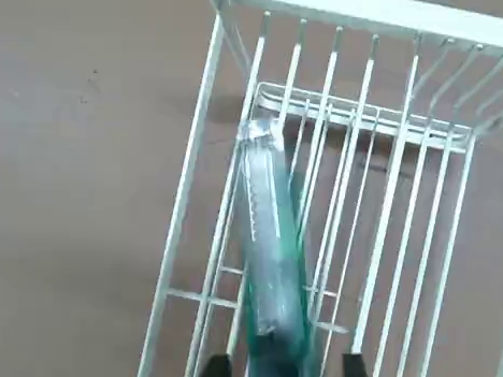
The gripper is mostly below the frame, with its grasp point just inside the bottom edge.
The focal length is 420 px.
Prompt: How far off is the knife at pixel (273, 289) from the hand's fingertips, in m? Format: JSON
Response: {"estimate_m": 0.039}

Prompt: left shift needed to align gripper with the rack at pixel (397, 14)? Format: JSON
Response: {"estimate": false}

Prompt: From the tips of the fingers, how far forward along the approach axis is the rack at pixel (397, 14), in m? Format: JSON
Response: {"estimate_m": 0.040}

